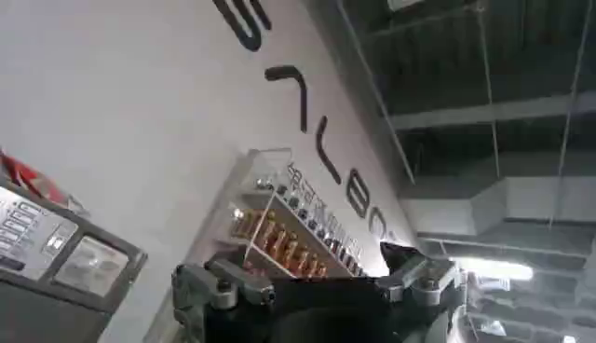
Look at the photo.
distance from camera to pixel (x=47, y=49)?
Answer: 89.8cm, roughly.
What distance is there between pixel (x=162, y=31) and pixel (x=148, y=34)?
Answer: 6.7cm
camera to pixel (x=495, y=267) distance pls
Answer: It's about 339.1cm away.
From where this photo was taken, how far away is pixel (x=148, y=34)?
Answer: Close to 115.1cm.
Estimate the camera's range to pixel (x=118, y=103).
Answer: That's 105.5cm.
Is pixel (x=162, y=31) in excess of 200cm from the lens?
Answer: No
